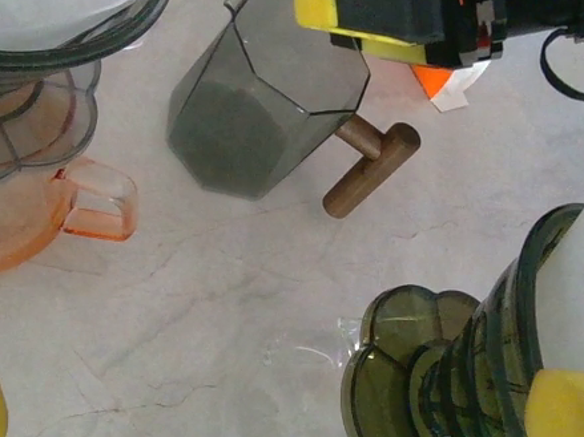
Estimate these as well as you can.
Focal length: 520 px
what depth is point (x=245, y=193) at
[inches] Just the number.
12.8

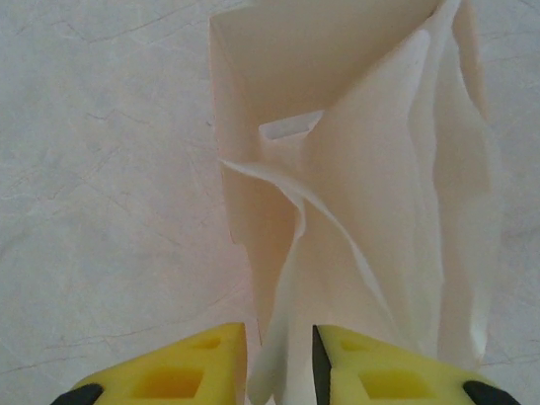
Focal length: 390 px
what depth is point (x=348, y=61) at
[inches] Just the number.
6.9

